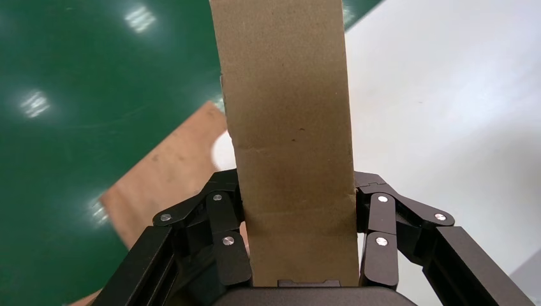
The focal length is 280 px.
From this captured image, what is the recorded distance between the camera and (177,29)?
583 mm

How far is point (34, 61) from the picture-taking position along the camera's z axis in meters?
0.597

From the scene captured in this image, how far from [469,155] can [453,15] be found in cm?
27.9

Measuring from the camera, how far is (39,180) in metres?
0.587

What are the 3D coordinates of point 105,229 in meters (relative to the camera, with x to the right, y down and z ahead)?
(-0.346, 0.152, 0.576)

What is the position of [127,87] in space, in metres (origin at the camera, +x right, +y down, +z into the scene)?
(-0.305, -0.146, 0.585)

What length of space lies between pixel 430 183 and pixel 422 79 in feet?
0.679

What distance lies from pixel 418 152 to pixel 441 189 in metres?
0.083

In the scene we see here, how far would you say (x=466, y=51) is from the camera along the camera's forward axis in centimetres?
54.2

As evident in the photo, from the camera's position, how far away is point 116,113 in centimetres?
58.4

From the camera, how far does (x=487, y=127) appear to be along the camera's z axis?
1.749 feet

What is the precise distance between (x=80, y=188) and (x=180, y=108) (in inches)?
10.71

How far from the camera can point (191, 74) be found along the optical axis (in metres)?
0.578

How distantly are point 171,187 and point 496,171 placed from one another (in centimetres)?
64.1

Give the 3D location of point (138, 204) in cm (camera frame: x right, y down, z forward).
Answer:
(-27.5, 10.0, 57.4)

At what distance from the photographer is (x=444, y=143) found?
0.538 m

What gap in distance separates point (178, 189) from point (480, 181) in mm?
596

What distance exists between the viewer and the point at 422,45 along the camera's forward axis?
54.9 centimetres
